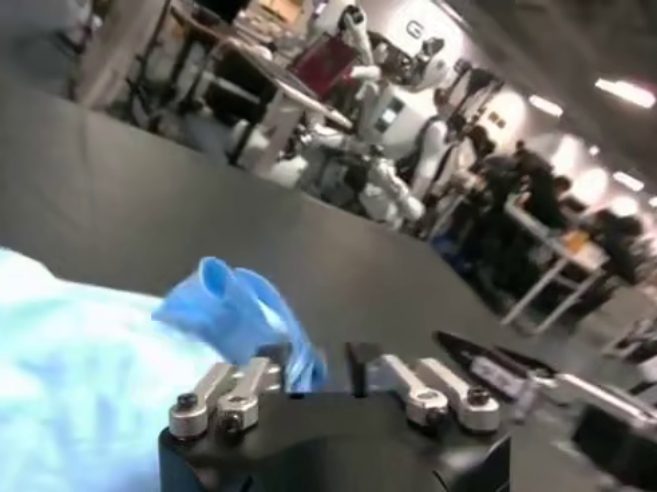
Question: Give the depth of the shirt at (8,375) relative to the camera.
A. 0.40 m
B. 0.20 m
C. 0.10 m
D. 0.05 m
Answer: B.

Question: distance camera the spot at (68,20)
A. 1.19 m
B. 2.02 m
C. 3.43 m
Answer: C.

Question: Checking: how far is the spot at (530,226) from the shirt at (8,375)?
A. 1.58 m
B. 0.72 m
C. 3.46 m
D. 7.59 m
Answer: C.

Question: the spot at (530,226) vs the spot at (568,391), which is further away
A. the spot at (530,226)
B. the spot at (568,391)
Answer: A.

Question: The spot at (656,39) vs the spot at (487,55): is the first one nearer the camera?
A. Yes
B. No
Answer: A.

